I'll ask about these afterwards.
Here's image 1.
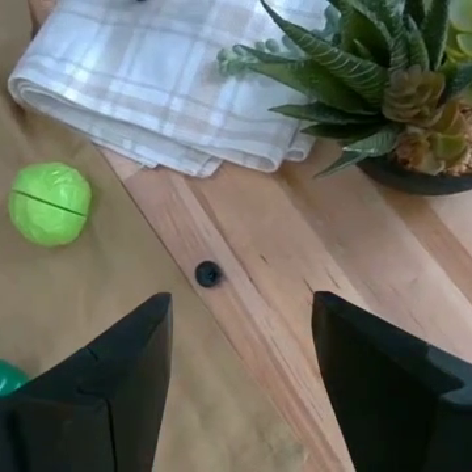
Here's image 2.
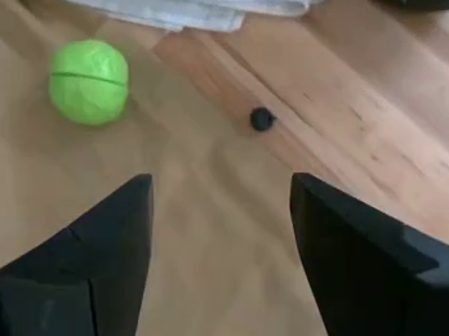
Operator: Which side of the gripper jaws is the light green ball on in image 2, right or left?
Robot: left
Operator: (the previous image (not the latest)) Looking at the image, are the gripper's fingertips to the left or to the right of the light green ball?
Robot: right
